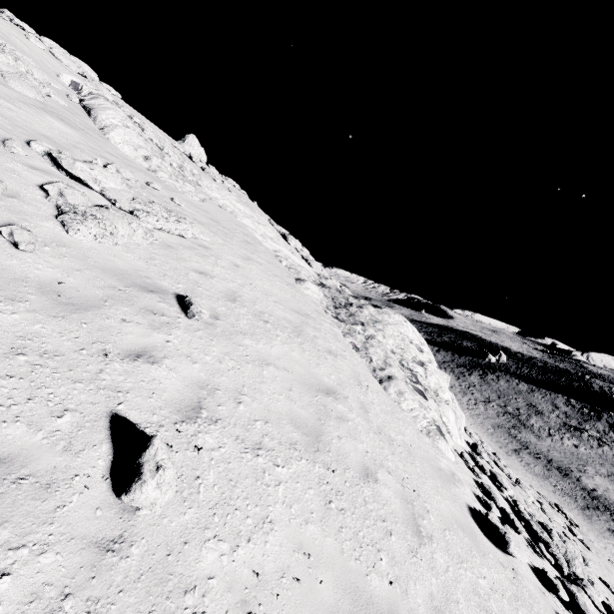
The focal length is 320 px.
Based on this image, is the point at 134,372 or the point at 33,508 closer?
the point at 33,508

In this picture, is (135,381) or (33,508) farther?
(135,381)

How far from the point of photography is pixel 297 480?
4497 millimetres

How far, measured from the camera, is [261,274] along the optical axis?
11824mm

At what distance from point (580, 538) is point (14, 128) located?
3228 cm

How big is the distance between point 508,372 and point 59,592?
77773 mm

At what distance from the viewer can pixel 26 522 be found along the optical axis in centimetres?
246

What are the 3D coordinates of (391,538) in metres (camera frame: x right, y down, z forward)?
(1.26, 3.44, 4.74)

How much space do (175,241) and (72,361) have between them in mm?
5927

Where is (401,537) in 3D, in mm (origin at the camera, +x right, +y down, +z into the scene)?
(1469, 3566, 4925)

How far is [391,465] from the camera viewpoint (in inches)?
259

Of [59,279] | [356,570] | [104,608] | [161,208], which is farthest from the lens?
[161,208]

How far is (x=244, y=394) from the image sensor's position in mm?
5350

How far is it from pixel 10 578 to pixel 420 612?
4370 mm

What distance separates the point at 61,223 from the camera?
6.21 metres

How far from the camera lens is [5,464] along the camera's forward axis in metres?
2.68

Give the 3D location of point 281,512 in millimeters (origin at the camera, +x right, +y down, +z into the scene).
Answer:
(-315, 2514, 3909)

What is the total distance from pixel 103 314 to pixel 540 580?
11032 mm

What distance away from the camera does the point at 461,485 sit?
8544 millimetres

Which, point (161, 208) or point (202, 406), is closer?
point (202, 406)

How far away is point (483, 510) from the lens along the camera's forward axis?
27.2ft

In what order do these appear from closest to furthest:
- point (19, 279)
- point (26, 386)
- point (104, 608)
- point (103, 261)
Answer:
point (104, 608) < point (26, 386) < point (19, 279) < point (103, 261)

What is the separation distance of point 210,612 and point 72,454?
1856mm
